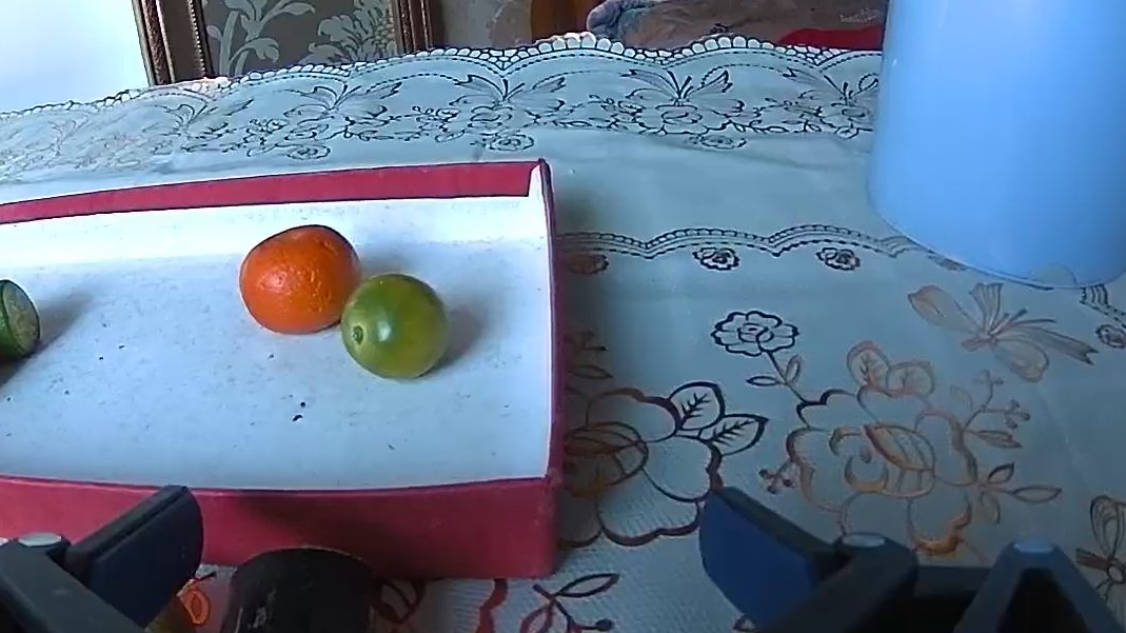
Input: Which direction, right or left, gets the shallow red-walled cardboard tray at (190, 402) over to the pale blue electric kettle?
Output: right
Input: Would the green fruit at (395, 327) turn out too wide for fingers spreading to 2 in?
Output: no
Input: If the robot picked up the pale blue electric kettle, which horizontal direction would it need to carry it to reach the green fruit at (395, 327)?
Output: left
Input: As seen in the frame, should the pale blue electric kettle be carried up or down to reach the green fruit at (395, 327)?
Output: down
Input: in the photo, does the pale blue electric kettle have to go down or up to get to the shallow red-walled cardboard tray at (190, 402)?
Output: down
